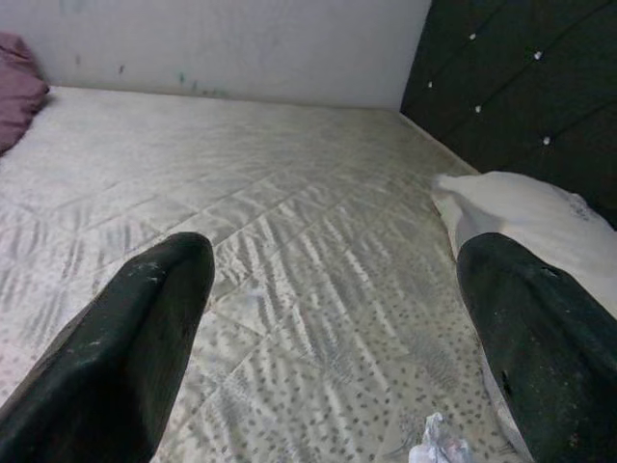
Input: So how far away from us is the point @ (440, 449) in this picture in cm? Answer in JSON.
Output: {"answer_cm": 42.6}
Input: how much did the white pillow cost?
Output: can't tell from the photo
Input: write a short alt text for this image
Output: gripper fingers over a bare, patterned mattress
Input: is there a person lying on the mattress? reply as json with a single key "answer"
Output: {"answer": "no"}
